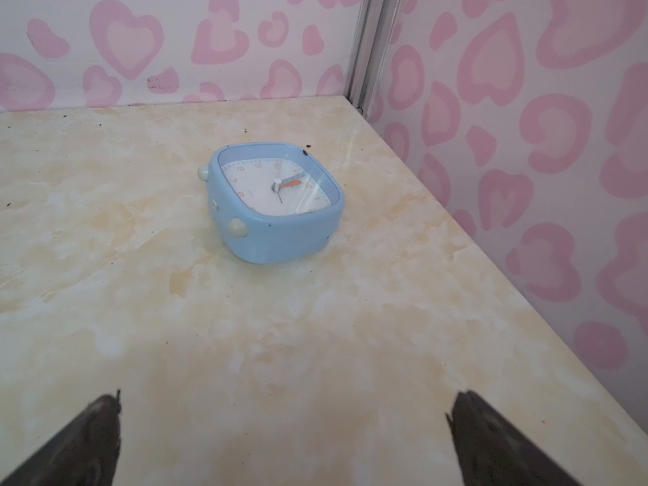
The small blue clock is approximately 9.4 cm in width.
